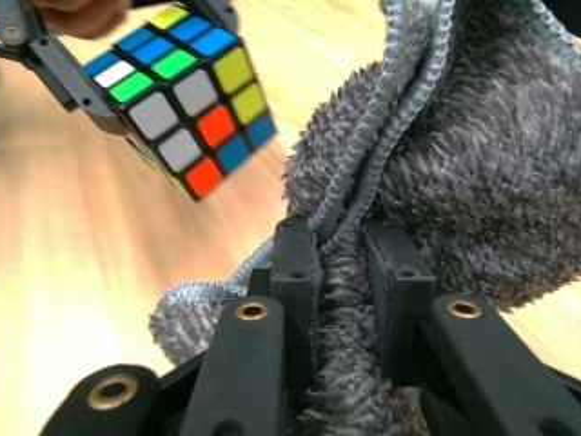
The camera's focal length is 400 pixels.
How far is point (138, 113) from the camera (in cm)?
14.5
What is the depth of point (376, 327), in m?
0.083
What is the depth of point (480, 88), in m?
0.087
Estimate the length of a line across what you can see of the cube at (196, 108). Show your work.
Physical span: about 7.5 cm
Edges: (142, 26), (237, 170)
Span in the image = sqrt((237 - 142)^2 + (170 - 26)^2) = 173 px
